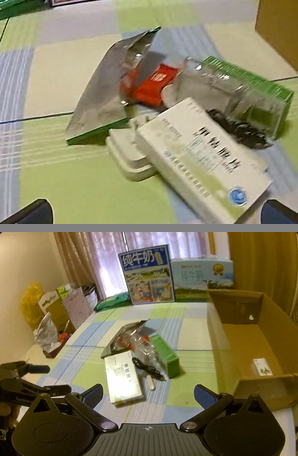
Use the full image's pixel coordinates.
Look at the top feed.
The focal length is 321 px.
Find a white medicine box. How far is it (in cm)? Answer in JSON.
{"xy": [203, 163], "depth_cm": 28.2}
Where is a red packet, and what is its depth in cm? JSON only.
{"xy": [151, 83], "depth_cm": 39.6}
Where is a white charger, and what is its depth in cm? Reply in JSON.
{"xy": [128, 152], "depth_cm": 30.8}
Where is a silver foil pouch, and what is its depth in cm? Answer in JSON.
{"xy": [113, 90], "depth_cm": 32.9}
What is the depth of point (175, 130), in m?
0.296
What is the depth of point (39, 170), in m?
0.322
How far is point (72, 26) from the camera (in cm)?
53.3
